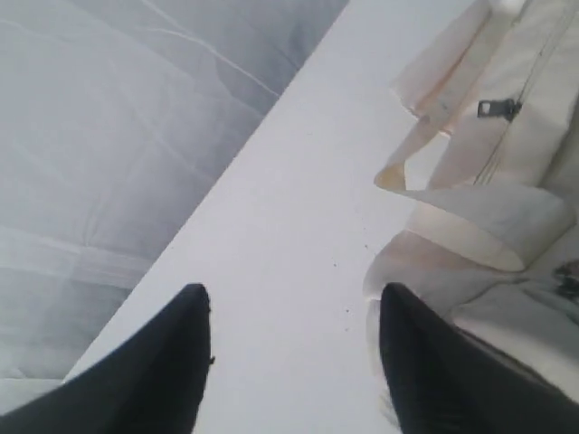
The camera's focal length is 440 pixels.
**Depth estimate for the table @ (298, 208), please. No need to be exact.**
41 centimetres

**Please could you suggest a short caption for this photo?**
Gripper approaching rumpled cloth on a white surface

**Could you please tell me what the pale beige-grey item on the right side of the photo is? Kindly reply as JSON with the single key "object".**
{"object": "piece of fabric, possibly a garment"}

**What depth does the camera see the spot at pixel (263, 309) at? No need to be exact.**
40 centimetres

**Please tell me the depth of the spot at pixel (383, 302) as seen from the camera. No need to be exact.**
11 centimetres

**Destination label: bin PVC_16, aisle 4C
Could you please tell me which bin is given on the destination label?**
Bin PVC_16

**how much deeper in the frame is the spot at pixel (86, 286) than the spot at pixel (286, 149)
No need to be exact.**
11 centimetres

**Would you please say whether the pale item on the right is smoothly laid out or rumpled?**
It is rumpled, with loose folds and raised edges.

